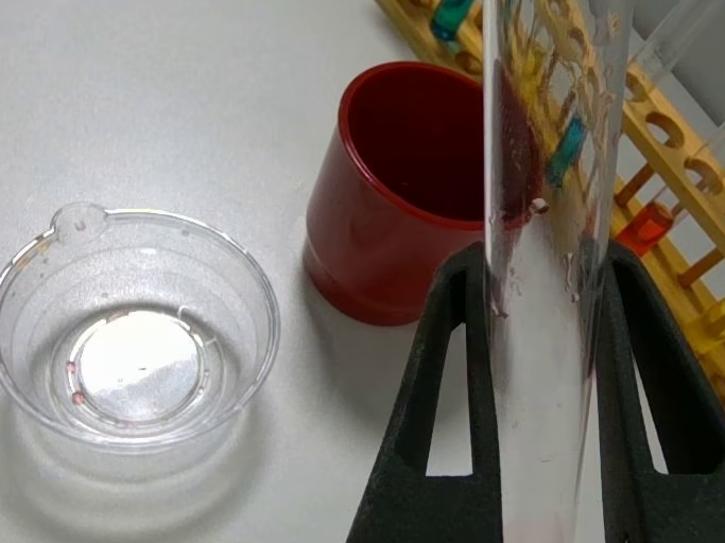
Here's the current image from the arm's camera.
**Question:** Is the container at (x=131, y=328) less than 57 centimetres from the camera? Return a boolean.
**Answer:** True

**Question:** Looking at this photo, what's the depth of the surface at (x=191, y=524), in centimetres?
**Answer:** Approximately 25.2 centimetres.

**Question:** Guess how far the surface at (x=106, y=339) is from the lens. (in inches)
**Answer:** Approximately 11.0 inches.

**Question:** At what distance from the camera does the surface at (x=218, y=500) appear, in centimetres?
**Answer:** Approximately 25.8 centimetres.

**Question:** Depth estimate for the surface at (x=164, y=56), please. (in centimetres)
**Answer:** Approximately 36.4 centimetres.

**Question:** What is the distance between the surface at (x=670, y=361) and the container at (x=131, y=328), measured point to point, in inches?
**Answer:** Approximately 8.4 inches.

